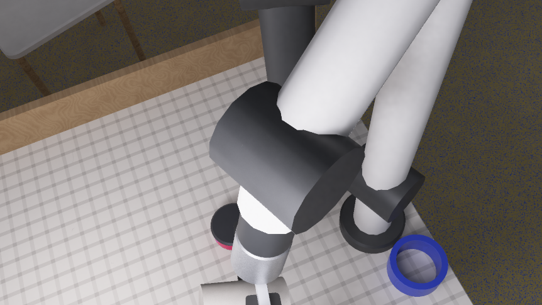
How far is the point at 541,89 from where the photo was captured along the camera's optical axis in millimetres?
2006

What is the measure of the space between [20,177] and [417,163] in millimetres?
1326

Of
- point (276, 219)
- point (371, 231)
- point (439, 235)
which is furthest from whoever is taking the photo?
point (439, 235)

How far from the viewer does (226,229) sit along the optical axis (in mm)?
964

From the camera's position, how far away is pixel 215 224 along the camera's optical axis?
0.970m

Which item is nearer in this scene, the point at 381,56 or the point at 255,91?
the point at 381,56

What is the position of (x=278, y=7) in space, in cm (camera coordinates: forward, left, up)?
(55.3, -0.8, 15.3)

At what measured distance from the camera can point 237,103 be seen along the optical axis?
0.425m

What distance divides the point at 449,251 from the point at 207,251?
3.412 ft

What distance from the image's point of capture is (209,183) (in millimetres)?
1052

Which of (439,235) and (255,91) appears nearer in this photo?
(255,91)

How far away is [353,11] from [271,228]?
201 mm

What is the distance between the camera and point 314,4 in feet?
1.803

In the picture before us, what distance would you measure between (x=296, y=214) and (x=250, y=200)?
2.76 inches

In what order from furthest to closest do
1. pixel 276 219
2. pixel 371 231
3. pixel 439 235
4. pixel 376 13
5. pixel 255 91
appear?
pixel 439 235
pixel 371 231
pixel 276 219
pixel 255 91
pixel 376 13

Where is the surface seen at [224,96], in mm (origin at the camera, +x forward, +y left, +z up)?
(1154, 102, 124)

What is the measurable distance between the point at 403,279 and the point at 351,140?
53.4 centimetres

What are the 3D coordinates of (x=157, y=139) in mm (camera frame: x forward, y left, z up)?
(1112, 242, 27)

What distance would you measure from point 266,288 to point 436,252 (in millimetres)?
450

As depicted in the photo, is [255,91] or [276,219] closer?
[255,91]

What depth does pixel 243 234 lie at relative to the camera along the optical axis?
51.2 cm

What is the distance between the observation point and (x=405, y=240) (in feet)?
2.999

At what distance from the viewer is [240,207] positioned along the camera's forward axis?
19.09 inches
